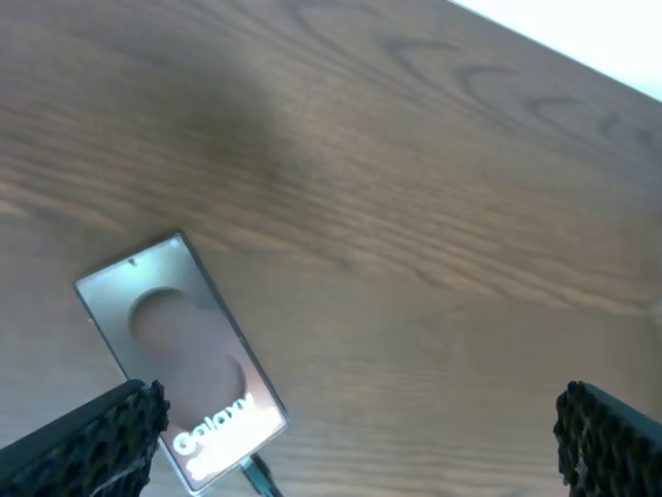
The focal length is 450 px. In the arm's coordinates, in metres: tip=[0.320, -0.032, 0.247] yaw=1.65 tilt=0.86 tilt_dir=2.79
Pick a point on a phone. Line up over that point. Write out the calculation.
Phone: pixel (155, 304)
Spot straight below the gripper: (201, 393)
Offset right in the image ≈ -0.037 m
Offset up in the image ≈ 0.059 m
Image right, in the arm's axes = (cos(yaw), sin(yaw)) = (cos(1.65), sin(1.65)) = (-0.079, 0.997)
Image up, in the arm's axes = (-sin(yaw), cos(yaw)) = (-0.997, -0.079)
Move = offset right × image right + offset up × image up = -0.037 × (-0.079, 0.997) + 0.059 × (-0.997, -0.079) = (-0.056, -0.042) m
New position = tip + move = (0.320, -0.032) + (-0.056, -0.042) = (0.264, -0.074) m
Distance to move = √((-0.056)² + (-0.042)²) = 0.070 m
Lined up before the move (within 0.02 m)? 0.070 ≥ 0.02, so no
